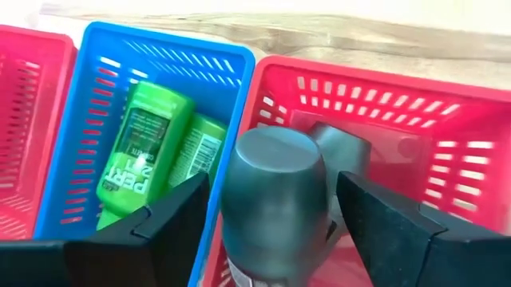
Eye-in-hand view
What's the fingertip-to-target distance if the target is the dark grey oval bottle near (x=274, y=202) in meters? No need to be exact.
0.02 m

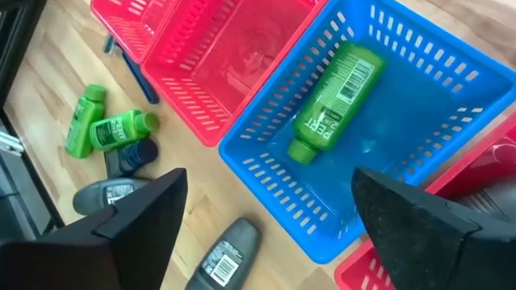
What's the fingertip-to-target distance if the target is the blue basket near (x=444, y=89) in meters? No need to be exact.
0.16 m

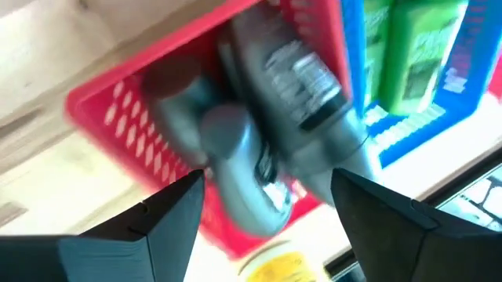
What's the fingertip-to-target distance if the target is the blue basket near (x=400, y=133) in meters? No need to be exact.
0.15 m

